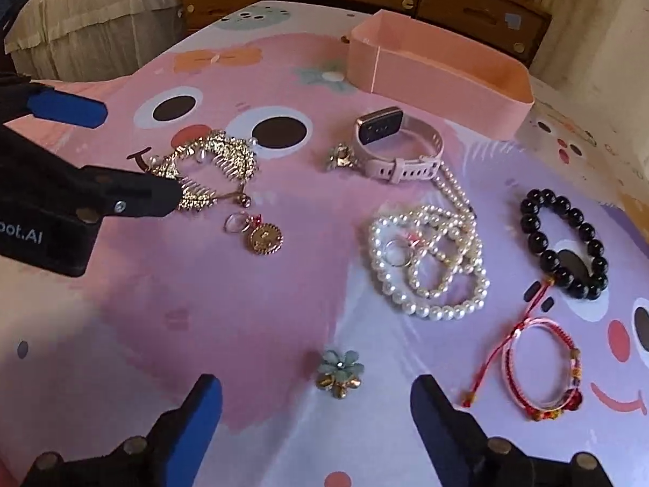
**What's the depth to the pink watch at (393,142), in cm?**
The pink watch at (393,142) sits about 22.7 centimetres away.

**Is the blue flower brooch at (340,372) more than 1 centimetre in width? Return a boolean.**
True

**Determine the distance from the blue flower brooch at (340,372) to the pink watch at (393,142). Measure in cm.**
I get 17.5 centimetres.

